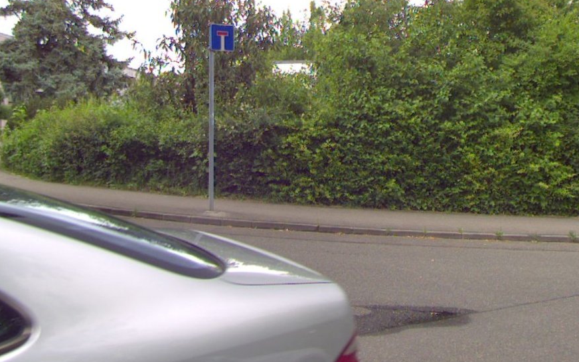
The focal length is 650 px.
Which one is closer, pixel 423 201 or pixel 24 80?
pixel 423 201

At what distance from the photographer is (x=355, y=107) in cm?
1150

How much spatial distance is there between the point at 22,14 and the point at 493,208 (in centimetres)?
1673

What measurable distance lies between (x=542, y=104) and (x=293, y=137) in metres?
4.34

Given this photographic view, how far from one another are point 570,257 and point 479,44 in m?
5.46

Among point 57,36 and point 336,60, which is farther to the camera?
point 57,36

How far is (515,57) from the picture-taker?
11.7 metres

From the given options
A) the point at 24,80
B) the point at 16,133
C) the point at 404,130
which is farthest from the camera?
the point at 24,80

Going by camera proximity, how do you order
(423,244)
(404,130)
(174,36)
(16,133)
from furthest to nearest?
(16,133)
(174,36)
(404,130)
(423,244)

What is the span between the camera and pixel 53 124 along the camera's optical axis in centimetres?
1535

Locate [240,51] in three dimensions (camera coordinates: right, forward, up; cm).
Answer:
(-117, 1519, 293)

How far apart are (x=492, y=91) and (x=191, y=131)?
5646 mm

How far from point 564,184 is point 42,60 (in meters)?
17.0

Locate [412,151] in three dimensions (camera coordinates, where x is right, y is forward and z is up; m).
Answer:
(2.12, 11.49, 0.49)

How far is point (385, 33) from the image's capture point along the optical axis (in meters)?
12.0

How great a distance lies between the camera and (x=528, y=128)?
37.5 ft

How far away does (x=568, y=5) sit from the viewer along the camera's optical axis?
12.1 meters

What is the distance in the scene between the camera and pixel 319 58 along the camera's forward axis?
15409 millimetres

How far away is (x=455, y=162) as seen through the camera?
1148 cm

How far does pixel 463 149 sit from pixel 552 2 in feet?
14.0

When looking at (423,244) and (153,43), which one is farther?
(153,43)

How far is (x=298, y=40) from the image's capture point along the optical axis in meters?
48.6

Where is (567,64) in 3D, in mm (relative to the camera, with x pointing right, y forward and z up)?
(4850, 11678, 1980)
